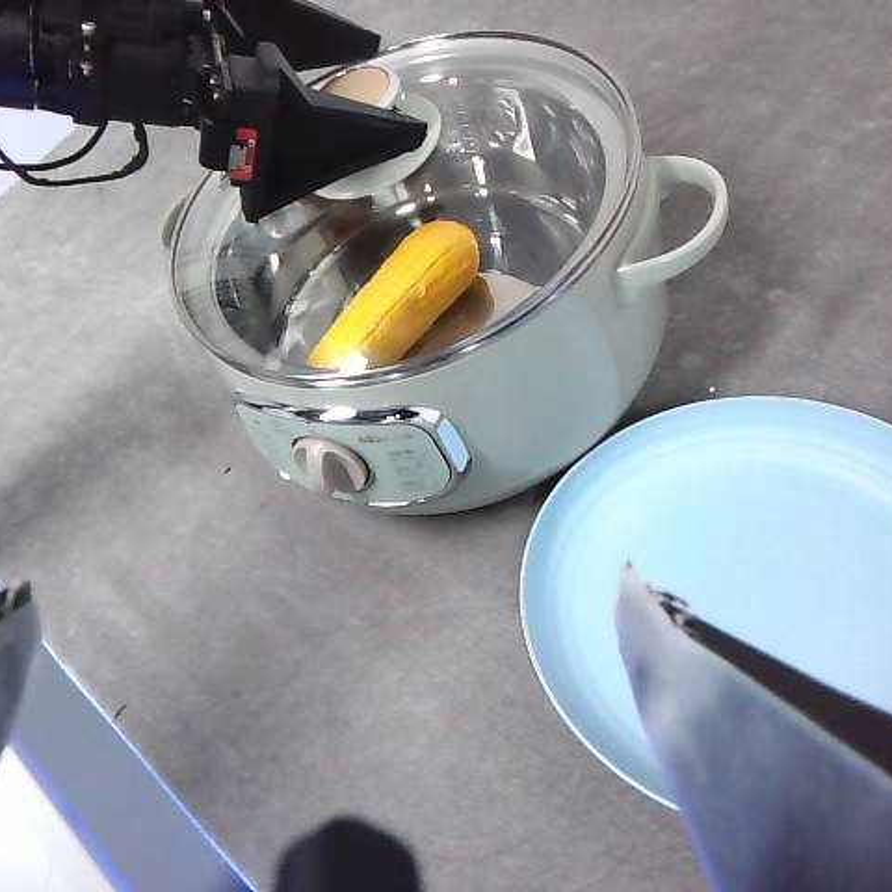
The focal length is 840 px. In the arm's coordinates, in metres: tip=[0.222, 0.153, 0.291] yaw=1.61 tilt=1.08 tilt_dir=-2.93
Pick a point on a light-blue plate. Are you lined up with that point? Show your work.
Light-blue plate: at (740, 556)
Going straight down, the gripper lands: below the image
Offset right in the image ≈ 0.115 m
Offset up in the image ≈ 0.143 m
Image right, in the arm's axes = (cos(yaw), sin(yaw)) = (cos(1.61), sin(1.61)) = (-0.039, 0.999)
Image up, in the arm's axes = (-sin(yaw), cos(yaw)) = (-0.999, -0.039)
Move = offset right × image right + offset up × image up = 0.115 × (-0.039, 0.999) + 0.143 × (-0.999, -0.039) = (-0.147, 0.109) m
Target = tip + move = (0.222, 0.153) + (-0.147, 0.109) = (0.075, 0.262) m
Length of the move = √((-0.147)² + 0.109²) = 0.183 m
Lined up (within 0.02 m)? 0.183 ≥ 0.02, so no
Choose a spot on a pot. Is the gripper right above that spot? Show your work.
Pot: at (506, 411)
Going straight down, the gripper lands: below the image
Offset right in the image ≈ 0.024 m
Offset up in the image ≈ 0.188 m
Image right, in the arm's axes = (cos(yaw), sin(yaw)) = (cos(1.61), sin(1.61)) = (-0.039, 0.999)
Image up, in the arm's axes = (-sin(yaw), cos(yaw)) = (-0.999, -0.039)
Move = offset right × image right + offset up × image up = 0.024 × (-0.039, 0.999) + 0.188 × (-0.999, -0.039) = (-0.189, 0.017) m
Target = tip + move = (0.222, 0.153) + (-0.189, 0.017) = (0.033, 0.170) m
Length of the move = √((-0.189)² + 0.017²) = 0.190 m
Lined up (within 0.02 m)? 0.190 ≥ 0.02, so no
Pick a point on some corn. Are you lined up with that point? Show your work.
Corn: at (400, 292)
Going straight down, the gripper lands: below the image
Offset right in the image ≈ -0.021 m
Offset up in the image ≈ 0.284 m
Image right, in the arm's axes = (cos(yaw), sin(yaw)) = (cos(1.61), sin(1.61)) = (-0.039, 0.999)
Image up, in the arm's axes = (-sin(yaw), cos(yaw)) = (-0.999, -0.039)
Move = offset right × image right + offset up × image up = -0.021 × (-0.039, 0.999) + 0.284 × (-0.999, -0.039) = (-0.283, -0.032) m
Target = tip + move = (0.222, 0.153) + (-0.283, -0.032) = (-0.061, 0.121) m
Length of the move = √((-0.283)² + (-0.032)²) = 0.285 m
Lined up (within 0.02 m)? 0.285 ≥ 0.02, so no
